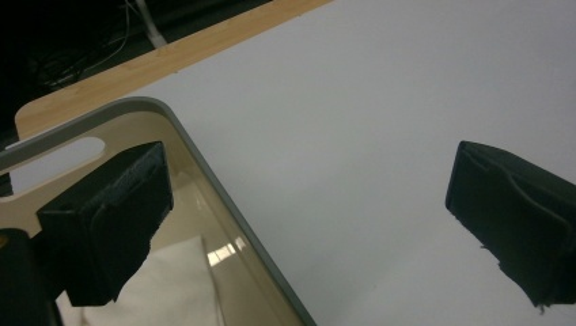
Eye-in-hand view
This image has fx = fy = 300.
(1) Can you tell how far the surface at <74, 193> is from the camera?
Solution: 6.2 cm
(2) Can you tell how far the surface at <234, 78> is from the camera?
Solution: 36.2 cm
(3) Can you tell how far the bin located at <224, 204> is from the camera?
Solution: 16.3 cm
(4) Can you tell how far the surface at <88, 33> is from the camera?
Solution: 155.6 cm
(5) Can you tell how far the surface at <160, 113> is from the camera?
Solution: 22.1 cm
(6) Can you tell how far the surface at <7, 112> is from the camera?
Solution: 121.7 cm
